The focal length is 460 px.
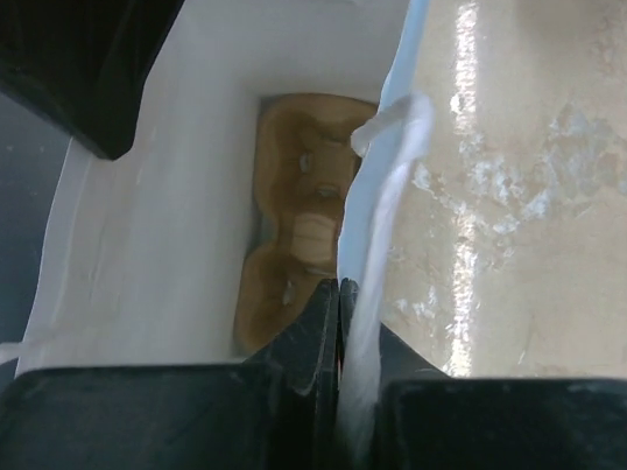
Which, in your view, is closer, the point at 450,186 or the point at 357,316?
the point at 357,316

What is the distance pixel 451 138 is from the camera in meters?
0.39

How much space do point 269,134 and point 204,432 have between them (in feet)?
1.11

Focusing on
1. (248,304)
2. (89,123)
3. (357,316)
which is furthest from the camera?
(248,304)

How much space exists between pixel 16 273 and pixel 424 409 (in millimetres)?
518

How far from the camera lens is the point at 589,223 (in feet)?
1.22

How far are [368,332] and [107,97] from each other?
4.21 inches

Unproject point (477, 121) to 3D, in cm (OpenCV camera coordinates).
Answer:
(14.2, -9.8, 38.9)

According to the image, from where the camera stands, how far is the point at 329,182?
0.37m

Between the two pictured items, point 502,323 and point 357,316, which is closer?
point 357,316

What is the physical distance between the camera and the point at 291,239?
0.37 m

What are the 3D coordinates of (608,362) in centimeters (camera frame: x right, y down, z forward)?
(25.0, 10.8, 36.8)

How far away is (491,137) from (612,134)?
0.331 feet

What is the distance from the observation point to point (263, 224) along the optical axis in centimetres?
39.3

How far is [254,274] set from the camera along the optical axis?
370 mm

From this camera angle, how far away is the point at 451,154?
1.289ft

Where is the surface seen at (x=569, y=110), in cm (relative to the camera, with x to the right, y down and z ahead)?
(21.9, -10.7, 37.5)

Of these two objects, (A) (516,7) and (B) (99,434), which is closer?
(B) (99,434)

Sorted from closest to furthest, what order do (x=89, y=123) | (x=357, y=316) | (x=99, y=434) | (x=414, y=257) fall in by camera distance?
1. (x=99, y=434)
2. (x=357, y=316)
3. (x=89, y=123)
4. (x=414, y=257)

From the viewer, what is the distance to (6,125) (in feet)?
1.51

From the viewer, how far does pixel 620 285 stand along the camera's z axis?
0.37 metres

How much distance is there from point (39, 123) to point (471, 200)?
0.41 meters

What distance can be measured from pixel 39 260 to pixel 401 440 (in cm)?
50.0
